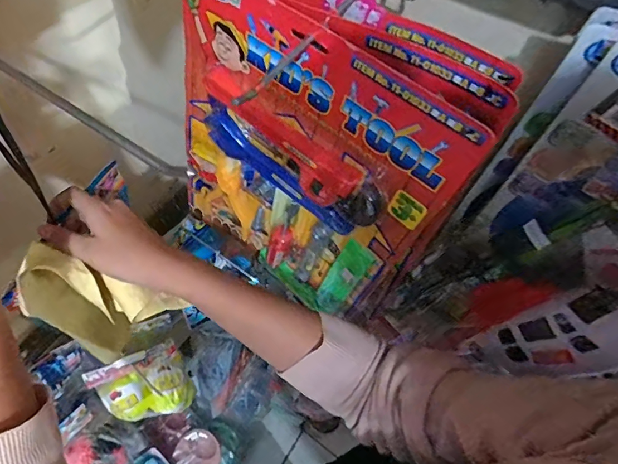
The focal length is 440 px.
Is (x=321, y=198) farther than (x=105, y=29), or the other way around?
(x=105, y=29)

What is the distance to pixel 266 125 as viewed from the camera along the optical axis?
35.9 cm

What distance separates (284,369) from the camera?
0.40 meters

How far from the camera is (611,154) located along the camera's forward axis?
295 millimetres

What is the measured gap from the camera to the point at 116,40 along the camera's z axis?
465 millimetres

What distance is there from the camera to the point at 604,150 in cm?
29.7

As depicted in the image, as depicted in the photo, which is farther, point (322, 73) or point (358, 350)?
point (358, 350)

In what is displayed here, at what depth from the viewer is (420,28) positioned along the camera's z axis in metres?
0.31

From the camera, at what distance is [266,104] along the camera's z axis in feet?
1.17

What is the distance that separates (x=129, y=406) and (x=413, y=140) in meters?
0.60

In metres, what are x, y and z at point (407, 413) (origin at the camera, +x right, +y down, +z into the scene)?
(0.069, 0.134, 0.354)

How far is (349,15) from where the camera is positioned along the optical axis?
0.32 m

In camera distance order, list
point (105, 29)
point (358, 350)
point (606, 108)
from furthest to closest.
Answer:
1. point (105, 29)
2. point (358, 350)
3. point (606, 108)

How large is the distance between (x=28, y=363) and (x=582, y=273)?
2.187 feet

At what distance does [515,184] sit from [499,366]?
14.9 centimetres

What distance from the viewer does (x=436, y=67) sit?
0.891 ft

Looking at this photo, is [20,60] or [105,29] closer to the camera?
[20,60]

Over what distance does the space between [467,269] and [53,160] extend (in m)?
0.47

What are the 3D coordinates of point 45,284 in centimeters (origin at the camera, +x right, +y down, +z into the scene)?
(-23.1, 4.6, 35.1)

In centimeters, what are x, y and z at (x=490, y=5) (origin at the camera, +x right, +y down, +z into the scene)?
(14.5, -18.7, 37.5)

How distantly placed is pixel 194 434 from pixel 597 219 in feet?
3.53

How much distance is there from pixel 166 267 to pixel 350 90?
220 millimetres

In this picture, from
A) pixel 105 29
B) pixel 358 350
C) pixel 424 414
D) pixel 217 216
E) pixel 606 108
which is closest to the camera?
pixel 606 108
